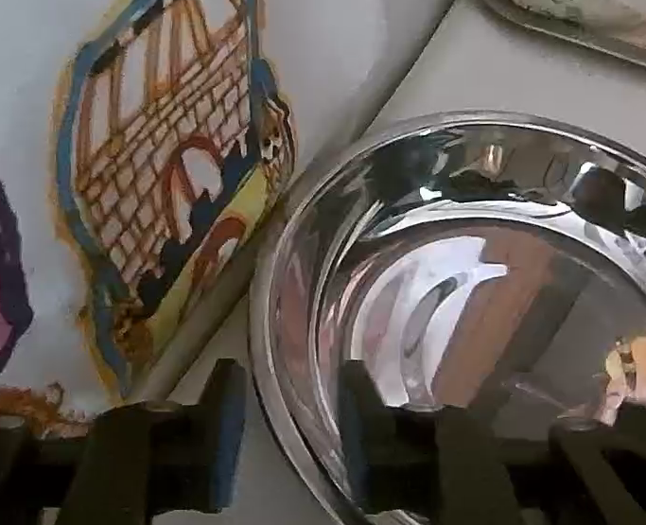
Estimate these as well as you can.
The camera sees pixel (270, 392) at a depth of 16.4 cm.
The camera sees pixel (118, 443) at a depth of 8.9 cm.
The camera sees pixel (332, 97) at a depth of 20.8 cm.
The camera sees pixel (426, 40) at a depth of 31.3 cm.
